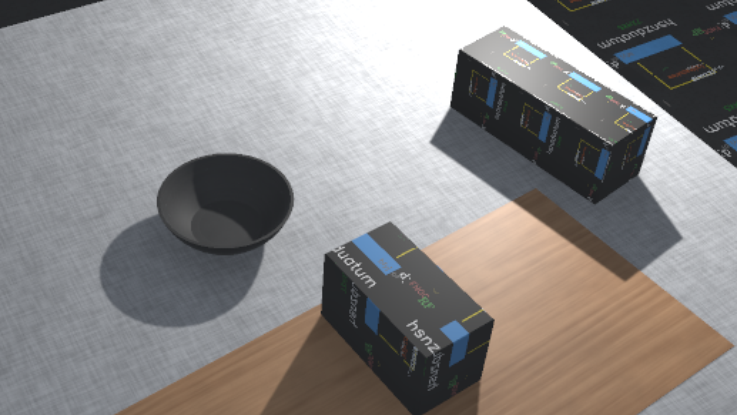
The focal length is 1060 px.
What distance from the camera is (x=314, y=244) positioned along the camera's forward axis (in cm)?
98.9

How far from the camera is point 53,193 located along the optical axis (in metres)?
1.014

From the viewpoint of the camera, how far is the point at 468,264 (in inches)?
38.75

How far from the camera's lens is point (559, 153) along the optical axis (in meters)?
1.057

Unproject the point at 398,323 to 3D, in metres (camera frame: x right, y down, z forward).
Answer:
(0.023, 0.089, 0.826)

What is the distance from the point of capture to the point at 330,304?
0.904 m

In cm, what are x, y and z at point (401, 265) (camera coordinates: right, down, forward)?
(2.7, 4.8, 87.0)

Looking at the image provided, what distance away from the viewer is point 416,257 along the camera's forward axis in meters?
0.878

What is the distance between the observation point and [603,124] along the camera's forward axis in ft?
3.355

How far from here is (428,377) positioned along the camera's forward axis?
32.48 inches

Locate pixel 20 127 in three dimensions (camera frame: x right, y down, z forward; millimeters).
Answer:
(-363, -83, 1080)

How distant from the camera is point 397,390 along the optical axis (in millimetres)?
864
